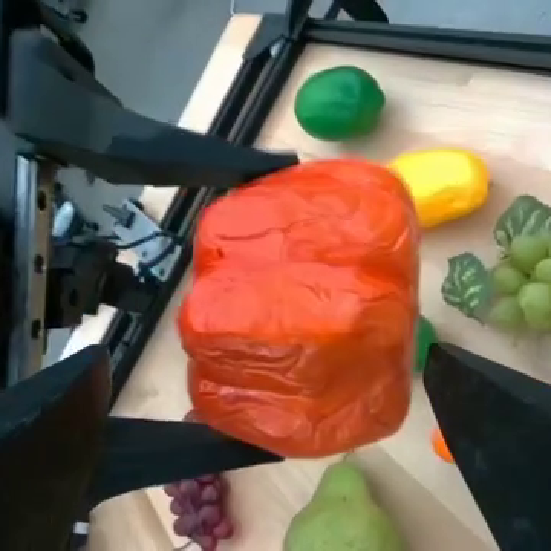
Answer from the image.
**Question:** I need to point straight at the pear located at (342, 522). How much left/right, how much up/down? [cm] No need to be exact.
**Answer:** Right: 7 cm and down: 21 cm.

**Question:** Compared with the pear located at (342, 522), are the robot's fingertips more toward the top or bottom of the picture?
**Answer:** Top.

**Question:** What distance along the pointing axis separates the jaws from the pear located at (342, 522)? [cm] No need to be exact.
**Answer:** 15 cm.

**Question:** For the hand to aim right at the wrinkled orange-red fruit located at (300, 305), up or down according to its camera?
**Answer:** Up.

